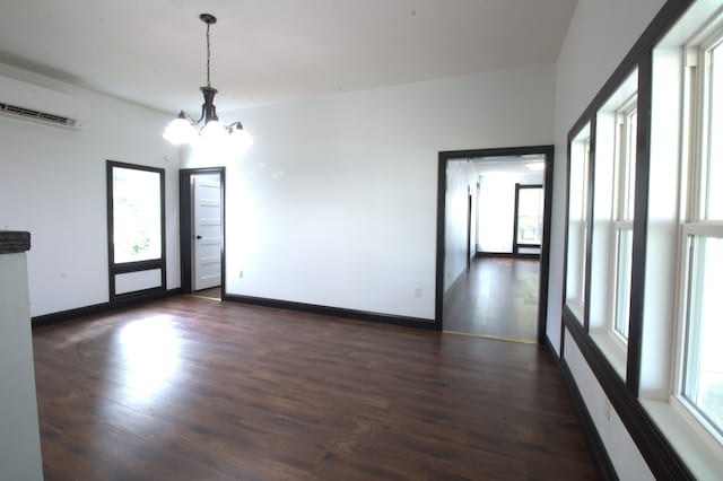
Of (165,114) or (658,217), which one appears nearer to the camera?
(658,217)

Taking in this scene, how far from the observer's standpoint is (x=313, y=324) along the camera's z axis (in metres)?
4.46

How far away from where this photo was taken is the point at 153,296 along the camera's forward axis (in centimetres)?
557

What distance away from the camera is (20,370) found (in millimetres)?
1140

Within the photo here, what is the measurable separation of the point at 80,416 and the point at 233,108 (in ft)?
14.5

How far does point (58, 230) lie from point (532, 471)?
5.50 m

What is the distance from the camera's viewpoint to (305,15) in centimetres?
282

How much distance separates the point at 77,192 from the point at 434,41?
15.4 ft

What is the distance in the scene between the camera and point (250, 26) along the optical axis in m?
2.98

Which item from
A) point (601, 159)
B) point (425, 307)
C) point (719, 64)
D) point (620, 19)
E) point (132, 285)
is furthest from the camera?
point (132, 285)

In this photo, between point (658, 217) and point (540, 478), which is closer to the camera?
point (658, 217)

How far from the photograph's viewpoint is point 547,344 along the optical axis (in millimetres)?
3740

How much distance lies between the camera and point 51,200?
4.27 m

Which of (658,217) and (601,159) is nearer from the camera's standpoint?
(658,217)

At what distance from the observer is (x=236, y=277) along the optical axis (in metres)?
5.54

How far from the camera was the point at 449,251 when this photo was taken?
570cm

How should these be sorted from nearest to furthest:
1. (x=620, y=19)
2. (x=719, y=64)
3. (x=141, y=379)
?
(x=719, y=64) < (x=620, y=19) < (x=141, y=379)

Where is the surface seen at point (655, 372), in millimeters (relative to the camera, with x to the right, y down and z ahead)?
(1166, 521, 1380)

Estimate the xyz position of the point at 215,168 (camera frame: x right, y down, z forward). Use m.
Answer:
(-2.35, -1.15, 5.60)

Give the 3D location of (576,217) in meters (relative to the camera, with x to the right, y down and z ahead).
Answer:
(1.75, -0.19, 2.82)

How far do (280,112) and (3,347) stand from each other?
453cm

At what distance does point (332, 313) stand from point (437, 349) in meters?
1.68

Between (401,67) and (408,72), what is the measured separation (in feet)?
0.58
